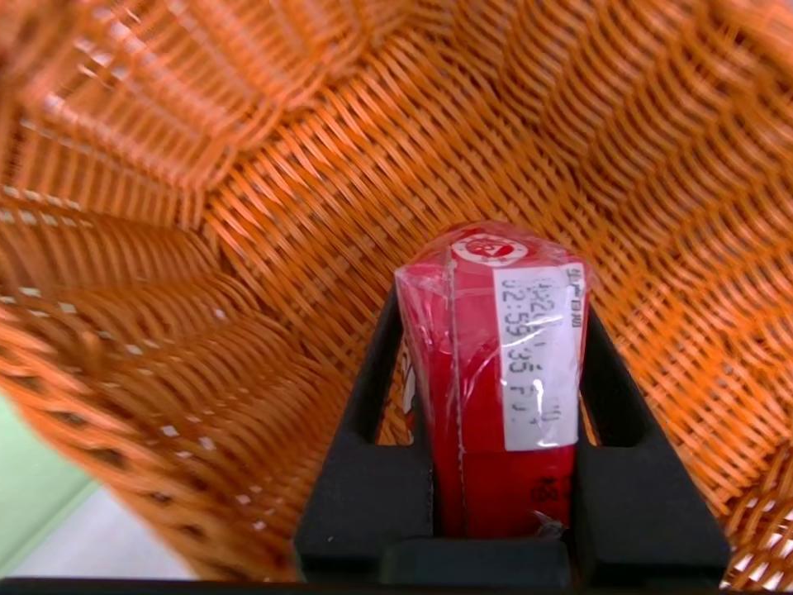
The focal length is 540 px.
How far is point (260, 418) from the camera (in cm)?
15.4
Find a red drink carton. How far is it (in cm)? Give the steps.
Position in the image: (494, 371)
Endpoints: (420, 393), (581, 367)
Size in the image = √((581 - 420)² + (393 - 367)²) = 163 px
Physical size ≈ 2.2 cm
Depth = focal length × physical size / size in the image = 540 × 2.2 / 163 = 7.3 cm
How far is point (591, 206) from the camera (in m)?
0.216
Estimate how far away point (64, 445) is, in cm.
11.3
